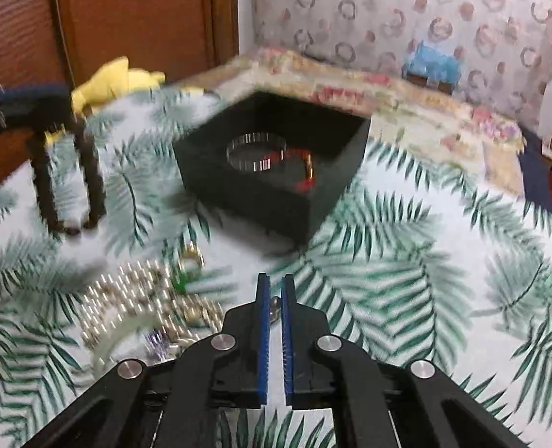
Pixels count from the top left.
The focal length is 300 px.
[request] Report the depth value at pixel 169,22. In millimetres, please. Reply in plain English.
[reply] Pixel 169,22 has a depth from the camera of 961mm.
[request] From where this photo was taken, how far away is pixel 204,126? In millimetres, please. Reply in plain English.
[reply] The camera depth at pixel 204,126 is 253mm.
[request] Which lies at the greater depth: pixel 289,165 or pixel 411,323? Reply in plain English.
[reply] Between pixel 289,165 and pixel 411,323, the one lying at greater depth is pixel 289,165.
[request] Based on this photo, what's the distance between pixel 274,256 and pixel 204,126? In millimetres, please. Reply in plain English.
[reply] The direct distance between pixel 274,256 and pixel 204,126 works out to 132mm.
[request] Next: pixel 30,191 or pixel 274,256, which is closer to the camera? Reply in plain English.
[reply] Between pixel 30,191 and pixel 274,256, the one closer to the camera is pixel 274,256.
